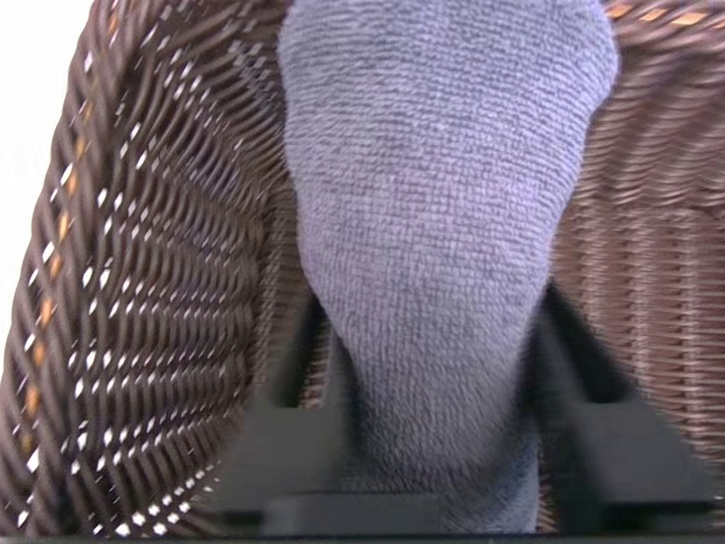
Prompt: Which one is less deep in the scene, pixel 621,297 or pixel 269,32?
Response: pixel 269,32

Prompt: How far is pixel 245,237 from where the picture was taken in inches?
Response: 8.5

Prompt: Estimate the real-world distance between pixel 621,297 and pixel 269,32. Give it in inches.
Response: 7.3

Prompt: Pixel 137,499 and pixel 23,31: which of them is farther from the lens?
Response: pixel 23,31

